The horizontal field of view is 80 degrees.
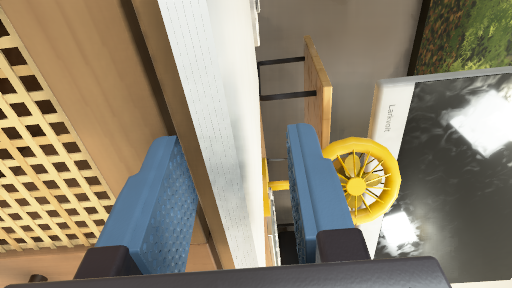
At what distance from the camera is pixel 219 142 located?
0.340 feet

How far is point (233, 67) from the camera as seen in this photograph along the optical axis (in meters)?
0.123

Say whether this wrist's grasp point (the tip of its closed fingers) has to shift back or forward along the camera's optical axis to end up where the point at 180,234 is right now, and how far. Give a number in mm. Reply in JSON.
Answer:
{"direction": "back", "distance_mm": 18}

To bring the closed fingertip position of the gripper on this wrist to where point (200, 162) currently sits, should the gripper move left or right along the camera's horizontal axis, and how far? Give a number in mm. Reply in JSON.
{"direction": "left", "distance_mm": 22}

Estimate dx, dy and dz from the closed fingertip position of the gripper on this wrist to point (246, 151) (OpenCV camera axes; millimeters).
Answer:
(3, -5, 14)

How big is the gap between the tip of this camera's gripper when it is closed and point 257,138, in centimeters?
12.3

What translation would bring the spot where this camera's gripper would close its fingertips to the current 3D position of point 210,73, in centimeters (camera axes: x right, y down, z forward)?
(-0.6, -2.9, -4.3)

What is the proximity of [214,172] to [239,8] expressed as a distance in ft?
0.391

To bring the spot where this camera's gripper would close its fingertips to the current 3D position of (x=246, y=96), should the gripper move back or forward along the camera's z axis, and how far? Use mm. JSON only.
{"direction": "forward", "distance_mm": 46}

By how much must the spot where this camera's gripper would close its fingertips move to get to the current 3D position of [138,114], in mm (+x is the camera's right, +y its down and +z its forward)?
(-46, -22, 8)

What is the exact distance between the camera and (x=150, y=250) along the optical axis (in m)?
0.086

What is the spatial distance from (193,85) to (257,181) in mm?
122

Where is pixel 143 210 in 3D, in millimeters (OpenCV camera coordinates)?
(-34, 20, 91)

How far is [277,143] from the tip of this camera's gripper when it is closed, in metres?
0.753

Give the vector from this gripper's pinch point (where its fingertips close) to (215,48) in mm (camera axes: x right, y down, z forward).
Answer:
(-4, -35, -48)

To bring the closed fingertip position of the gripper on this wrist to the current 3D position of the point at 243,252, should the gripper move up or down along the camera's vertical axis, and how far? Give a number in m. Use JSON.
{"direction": "down", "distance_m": 0.043}

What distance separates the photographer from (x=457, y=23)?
64.0cm

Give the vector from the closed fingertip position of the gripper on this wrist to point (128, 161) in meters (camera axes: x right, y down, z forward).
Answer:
(-0.058, 0.000, 0.026)

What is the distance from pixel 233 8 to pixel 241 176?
0.084 meters

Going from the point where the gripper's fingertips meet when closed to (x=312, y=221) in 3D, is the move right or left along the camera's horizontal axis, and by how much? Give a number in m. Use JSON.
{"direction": "right", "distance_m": 0.023}
